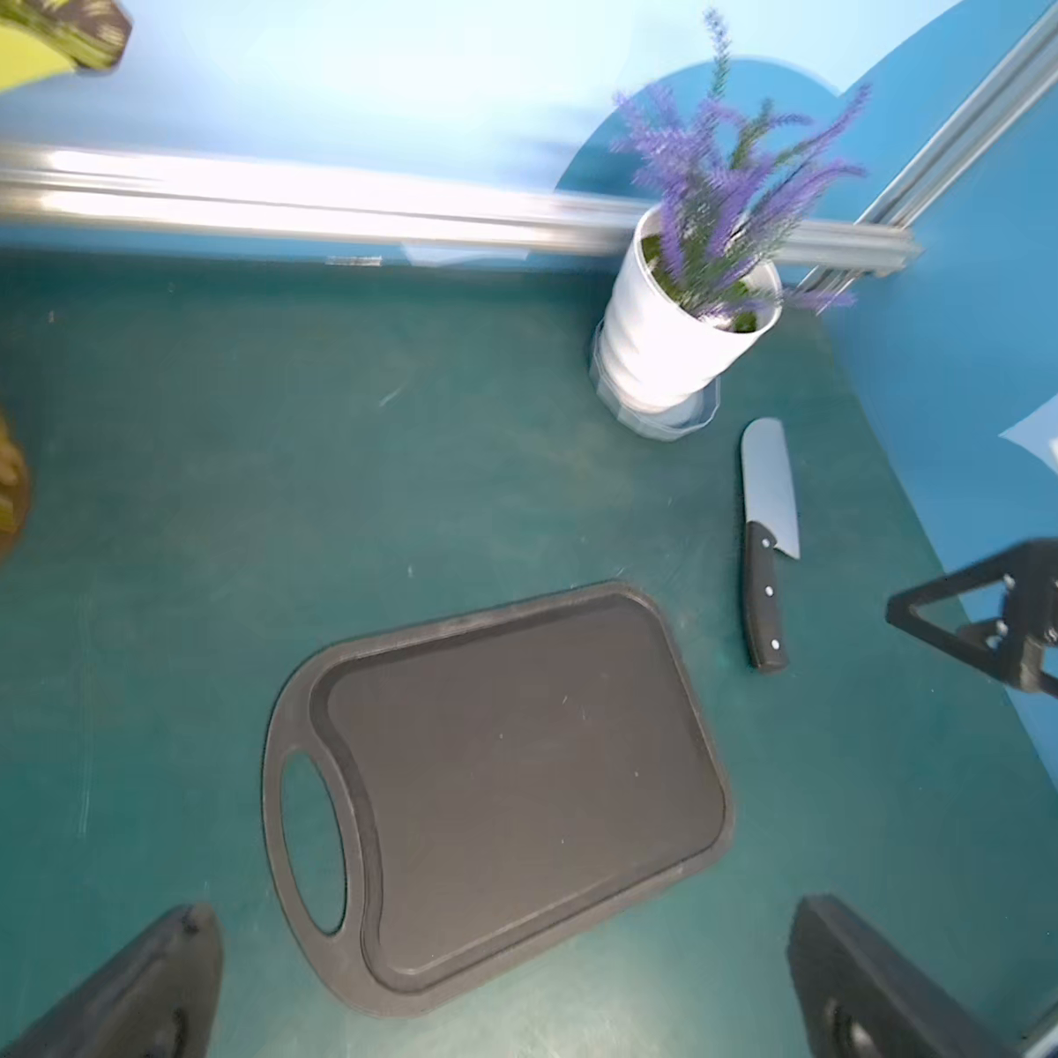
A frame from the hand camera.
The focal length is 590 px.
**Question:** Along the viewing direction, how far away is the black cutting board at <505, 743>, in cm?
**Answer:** roughly 39.2 cm

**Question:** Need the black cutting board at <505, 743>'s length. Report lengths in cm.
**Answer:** roughly 30.4 cm

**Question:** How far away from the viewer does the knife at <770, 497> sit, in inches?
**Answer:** roughly 21.6 in

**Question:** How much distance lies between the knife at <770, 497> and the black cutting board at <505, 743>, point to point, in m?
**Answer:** roughly 0.335 m

